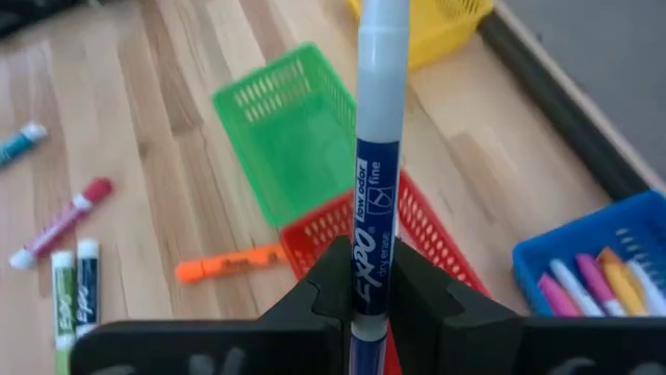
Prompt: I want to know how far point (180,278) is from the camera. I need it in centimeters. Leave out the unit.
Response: 31.4

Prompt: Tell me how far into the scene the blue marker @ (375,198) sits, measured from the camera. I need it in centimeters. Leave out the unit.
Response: 7.5

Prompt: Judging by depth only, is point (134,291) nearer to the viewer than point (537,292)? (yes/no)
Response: no

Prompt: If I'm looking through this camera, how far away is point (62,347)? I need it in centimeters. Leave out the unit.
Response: 30.2

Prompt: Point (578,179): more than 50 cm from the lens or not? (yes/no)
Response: no

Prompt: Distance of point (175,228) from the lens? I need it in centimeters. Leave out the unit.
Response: 34.4

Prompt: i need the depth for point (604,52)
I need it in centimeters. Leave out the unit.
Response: 34.2

